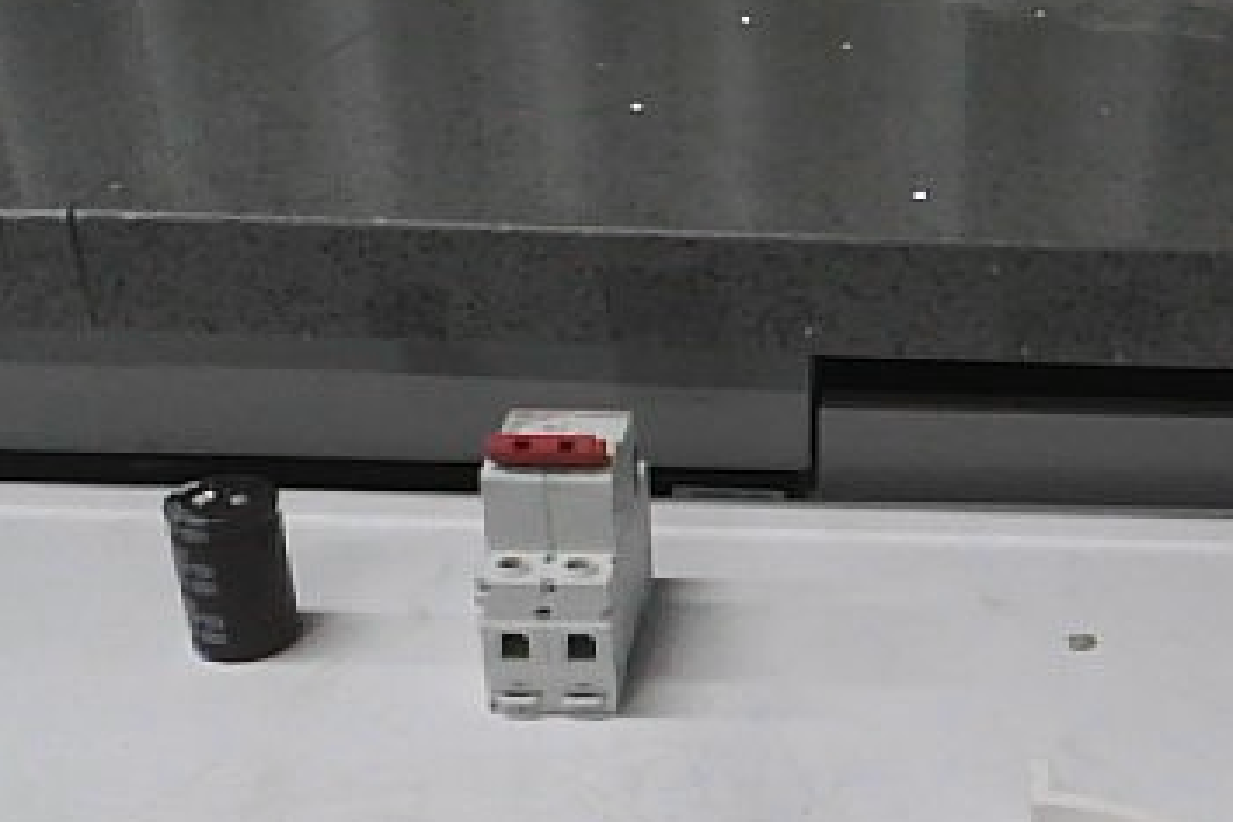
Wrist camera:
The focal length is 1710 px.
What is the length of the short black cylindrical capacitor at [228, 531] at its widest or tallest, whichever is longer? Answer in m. 0.052
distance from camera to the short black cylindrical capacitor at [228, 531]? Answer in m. 0.471
